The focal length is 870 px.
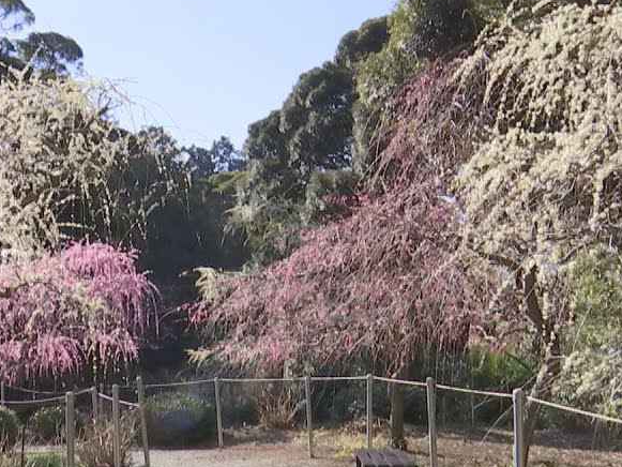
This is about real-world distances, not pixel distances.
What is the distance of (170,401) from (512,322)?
5.99 meters

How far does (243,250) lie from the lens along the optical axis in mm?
18304

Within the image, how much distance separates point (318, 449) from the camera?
10311 millimetres

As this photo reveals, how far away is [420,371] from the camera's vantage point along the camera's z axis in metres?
12.5

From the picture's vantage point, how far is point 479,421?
12.9 m

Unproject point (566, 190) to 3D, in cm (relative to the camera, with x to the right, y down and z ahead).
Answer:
(146, -25, 513)

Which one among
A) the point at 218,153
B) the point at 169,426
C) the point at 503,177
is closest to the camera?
the point at 503,177

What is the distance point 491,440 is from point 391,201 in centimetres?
445

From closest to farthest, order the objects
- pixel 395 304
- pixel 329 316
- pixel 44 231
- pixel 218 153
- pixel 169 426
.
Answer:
1. pixel 44 231
2. pixel 395 304
3. pixel 329 316
4. pixel 169 426
5. pixel 218 153

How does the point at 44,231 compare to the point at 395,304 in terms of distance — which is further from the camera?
the point at 395,304

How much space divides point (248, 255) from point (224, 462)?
8.43 m

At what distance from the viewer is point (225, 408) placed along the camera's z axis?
1307 centimetres

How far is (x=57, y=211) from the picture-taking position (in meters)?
8.71

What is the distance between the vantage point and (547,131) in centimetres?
619

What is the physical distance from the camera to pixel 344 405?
13.5 m

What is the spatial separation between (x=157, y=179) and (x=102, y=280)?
1.33m

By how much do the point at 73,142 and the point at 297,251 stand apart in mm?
5615

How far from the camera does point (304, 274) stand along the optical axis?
1055cm

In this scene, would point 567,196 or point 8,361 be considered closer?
point 567,196

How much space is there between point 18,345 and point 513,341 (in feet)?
19.2

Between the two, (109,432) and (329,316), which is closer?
(109,432)

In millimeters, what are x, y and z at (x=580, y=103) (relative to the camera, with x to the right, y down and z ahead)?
(1645, -797, 5477)

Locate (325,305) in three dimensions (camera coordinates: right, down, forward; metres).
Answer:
(0.16, 0.83, 10.09)
